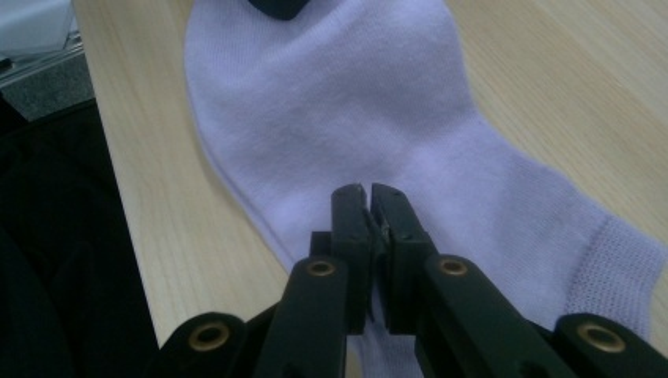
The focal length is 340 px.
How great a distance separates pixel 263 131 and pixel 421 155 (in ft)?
0.174

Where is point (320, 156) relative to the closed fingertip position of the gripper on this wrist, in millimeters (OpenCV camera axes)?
(-13, -17, 2)

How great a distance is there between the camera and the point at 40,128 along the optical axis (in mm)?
284

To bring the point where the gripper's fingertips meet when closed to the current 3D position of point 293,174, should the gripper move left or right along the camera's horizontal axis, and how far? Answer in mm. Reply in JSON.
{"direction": "left", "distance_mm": 22}

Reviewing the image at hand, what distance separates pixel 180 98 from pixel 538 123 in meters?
0.143

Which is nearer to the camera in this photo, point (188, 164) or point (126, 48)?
point (188, 164)

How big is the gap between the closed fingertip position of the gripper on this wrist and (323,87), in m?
0.047

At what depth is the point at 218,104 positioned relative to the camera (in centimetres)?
12.6

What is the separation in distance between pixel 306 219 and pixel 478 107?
80mm

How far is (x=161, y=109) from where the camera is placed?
14.3cm

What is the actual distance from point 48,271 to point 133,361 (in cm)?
8.5

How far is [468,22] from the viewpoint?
149 millimetres

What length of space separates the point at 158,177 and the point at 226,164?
0.116ft

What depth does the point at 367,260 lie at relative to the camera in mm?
70

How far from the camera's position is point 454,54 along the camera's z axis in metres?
0.114

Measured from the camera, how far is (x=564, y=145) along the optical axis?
0.124 meters

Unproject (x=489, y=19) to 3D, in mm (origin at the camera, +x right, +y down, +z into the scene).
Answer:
(68, -74, 149)

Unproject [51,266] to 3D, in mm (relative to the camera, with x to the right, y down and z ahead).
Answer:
(-185, 51, 223)

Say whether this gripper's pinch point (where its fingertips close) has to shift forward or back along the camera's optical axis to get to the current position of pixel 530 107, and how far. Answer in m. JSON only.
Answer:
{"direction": "forward", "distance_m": 0.018}

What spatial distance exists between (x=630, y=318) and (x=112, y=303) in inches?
10.09

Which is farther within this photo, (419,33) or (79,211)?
(79,211)

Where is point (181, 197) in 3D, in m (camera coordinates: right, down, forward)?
(-0.057, 0.003, 0.128)

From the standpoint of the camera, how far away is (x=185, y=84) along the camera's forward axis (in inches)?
5.75

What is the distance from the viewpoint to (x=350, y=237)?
7.1 cm

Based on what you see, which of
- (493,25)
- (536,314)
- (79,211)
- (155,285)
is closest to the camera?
(536,314)

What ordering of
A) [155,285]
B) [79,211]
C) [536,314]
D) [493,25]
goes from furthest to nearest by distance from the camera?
[79,211] → [493,25] → [155,285] → [536,314]

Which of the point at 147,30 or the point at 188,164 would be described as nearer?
the point at 188,164
